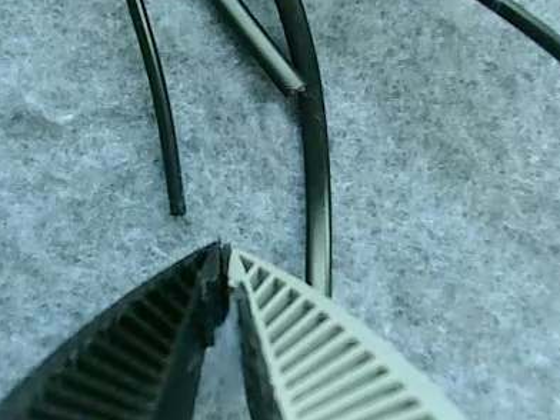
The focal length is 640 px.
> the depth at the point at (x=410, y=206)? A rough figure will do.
13 centimetres
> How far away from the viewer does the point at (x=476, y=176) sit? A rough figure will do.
13 centimetres
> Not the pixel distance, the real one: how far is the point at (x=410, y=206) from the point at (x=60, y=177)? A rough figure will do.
7 centimetres
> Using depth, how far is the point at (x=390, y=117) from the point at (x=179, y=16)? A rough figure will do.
5 centimetres
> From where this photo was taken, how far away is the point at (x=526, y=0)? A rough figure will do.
13 centimetres
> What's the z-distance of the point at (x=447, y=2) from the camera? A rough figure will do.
13 centimetres
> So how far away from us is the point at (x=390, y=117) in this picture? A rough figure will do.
13 centimetres
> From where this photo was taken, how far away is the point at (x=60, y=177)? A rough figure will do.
13 centimetres
